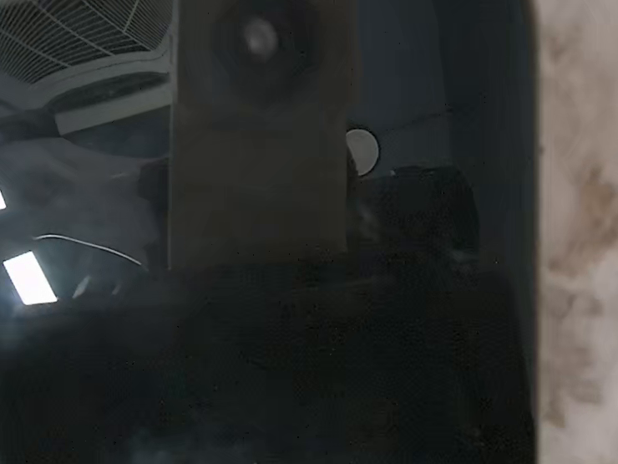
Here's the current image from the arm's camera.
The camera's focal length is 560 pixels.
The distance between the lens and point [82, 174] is 2.5 inches.
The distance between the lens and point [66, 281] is 2.6 inches.
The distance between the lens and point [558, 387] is 3.1 inches.
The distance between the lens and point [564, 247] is 2.9 inches.
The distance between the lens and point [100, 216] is 2.6 inches.
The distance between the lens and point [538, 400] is 3.1 inches.
